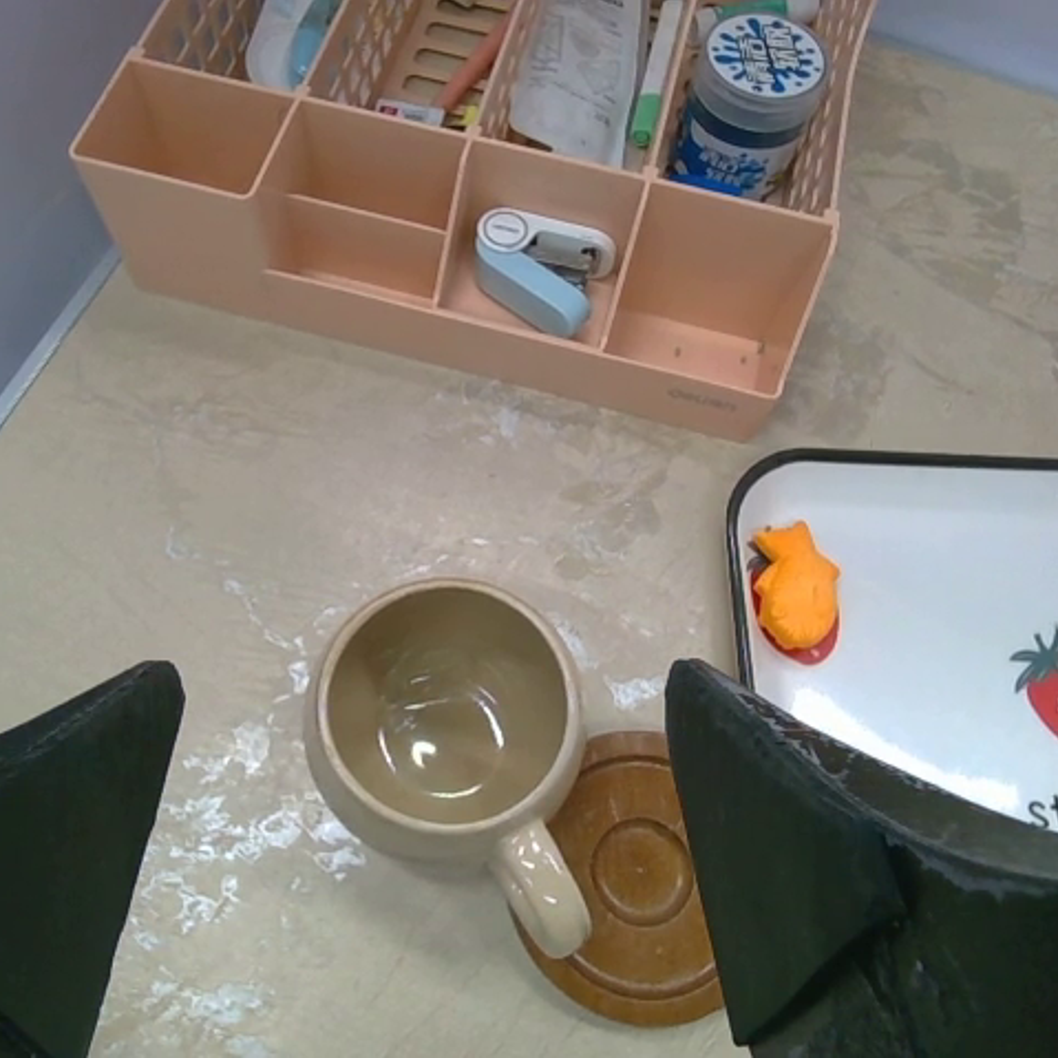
Input: If a marble started at the orange toy sweet and rolled straight toward the left edge of the photo, would it cross the photo's centre line?
Output: yes
Input: Explaining to a person looking back at the camera: is the tan ceramic mug on their left or right relative to the orange toy sweet?
Output: right
